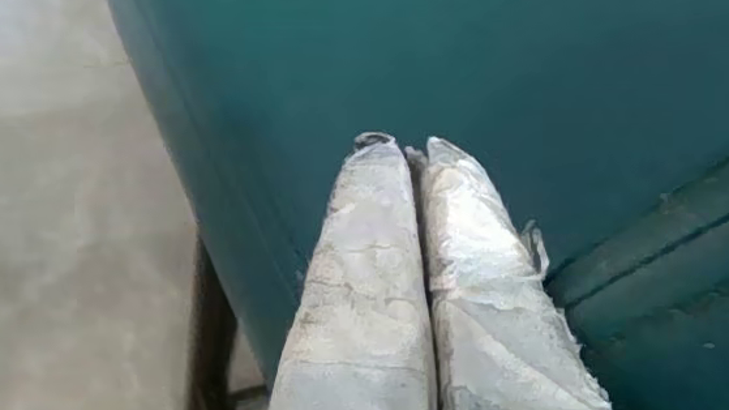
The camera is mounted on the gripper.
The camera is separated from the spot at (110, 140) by 104.5 cm.
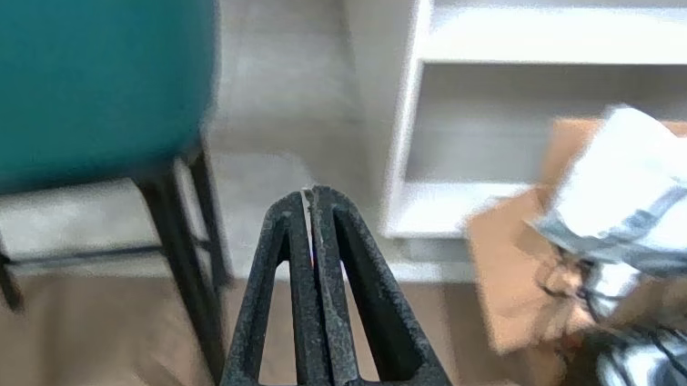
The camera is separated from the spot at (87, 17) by 36.8 cm.
